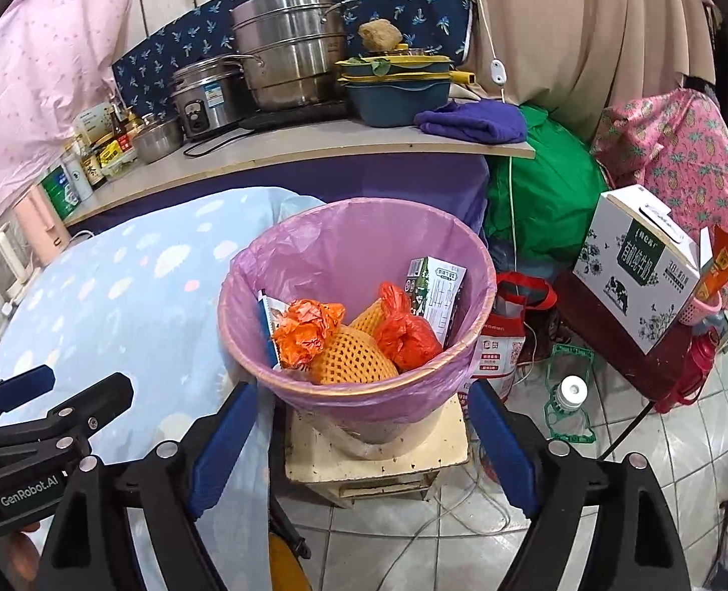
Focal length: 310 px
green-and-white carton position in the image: (438, 294)
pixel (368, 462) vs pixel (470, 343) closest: pixel (470, 343)
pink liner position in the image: (355, 239)
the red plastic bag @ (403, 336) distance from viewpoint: 10 inches
